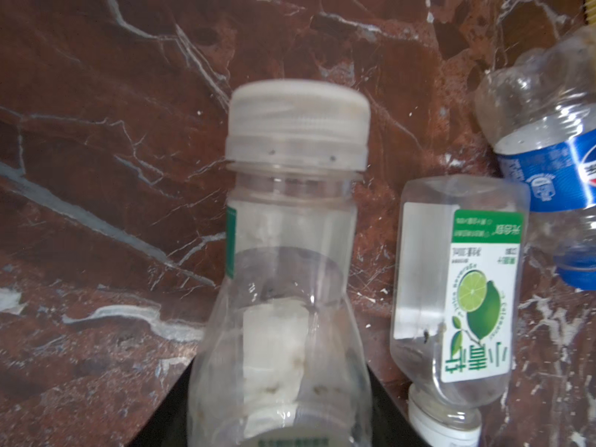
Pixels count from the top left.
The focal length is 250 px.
Which one is farther, camera-wise: the spot at pixel x=152, y=227 or the spot at pixel x=549, y=39? spot at pixel x=549, y=39
How far does the camera sit from the spot at pixel x=176, y=315 in cm? Leave out the unit. 13.9
Could you work out the distance between the spot at pixel x=176, y=315 and the spot at pixel x=9, y=211 in cm? Leave out the unit. 9.4
Distance of the spot at pixel x=84, y=188 from the lens in cm? Leave out the unit. 12.0
What depth does the camera see the spot at pixel x=19, y=123 at in cm? Leave out the unit. 10.9
How far away does the spot at pixel x=9, y=211 sit from the point where this was shot in cm? Leave out the unit. 11.0
